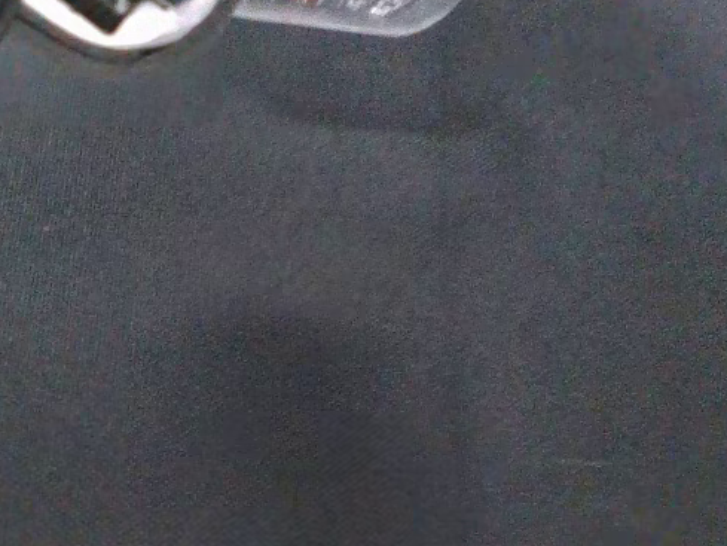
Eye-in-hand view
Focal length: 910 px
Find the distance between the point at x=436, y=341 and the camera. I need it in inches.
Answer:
Estimated at 6.4 inches.
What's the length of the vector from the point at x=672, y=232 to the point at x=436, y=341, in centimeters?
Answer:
5.5 centimeters
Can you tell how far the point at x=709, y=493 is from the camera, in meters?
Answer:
The camera is 0.161 meters from the point at x=709, y=493.
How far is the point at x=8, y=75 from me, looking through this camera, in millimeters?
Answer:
Its depth is about 167 millimeters.
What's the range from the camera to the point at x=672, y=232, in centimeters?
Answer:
18.1 centimeters.
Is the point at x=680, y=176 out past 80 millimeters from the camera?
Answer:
yep
